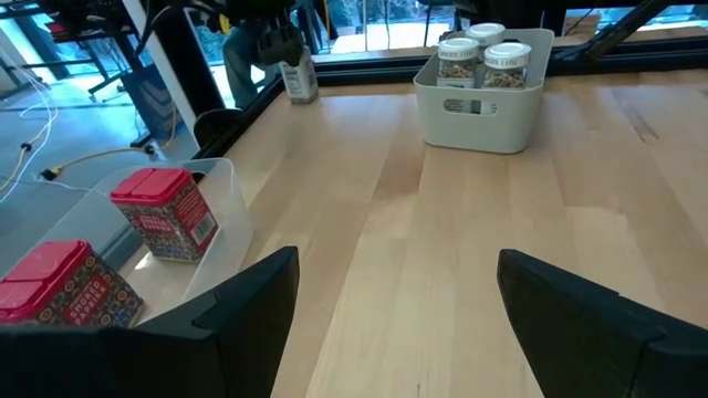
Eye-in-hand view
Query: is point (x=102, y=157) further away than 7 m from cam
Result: No
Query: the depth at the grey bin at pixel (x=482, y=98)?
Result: 0.37 m
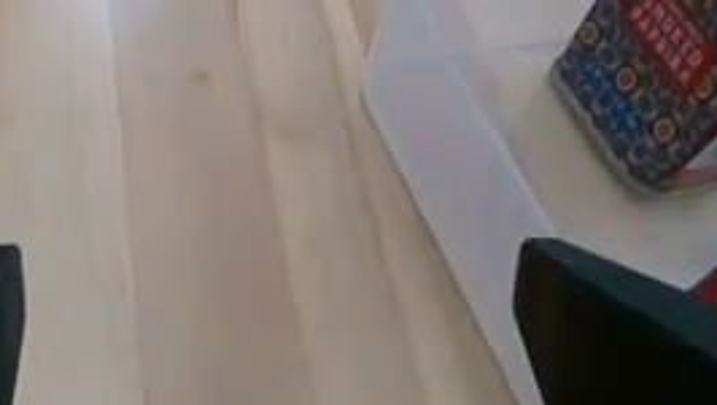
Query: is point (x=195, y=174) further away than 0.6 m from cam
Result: No
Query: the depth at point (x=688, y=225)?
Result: 0.33 m
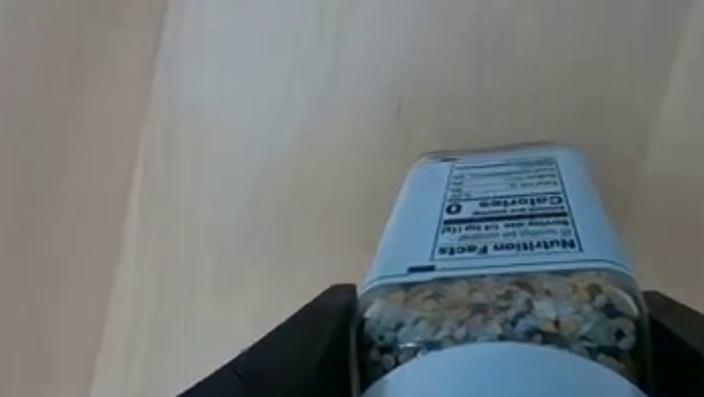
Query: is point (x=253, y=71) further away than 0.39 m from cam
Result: No
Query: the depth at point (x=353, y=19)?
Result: 0.18 m
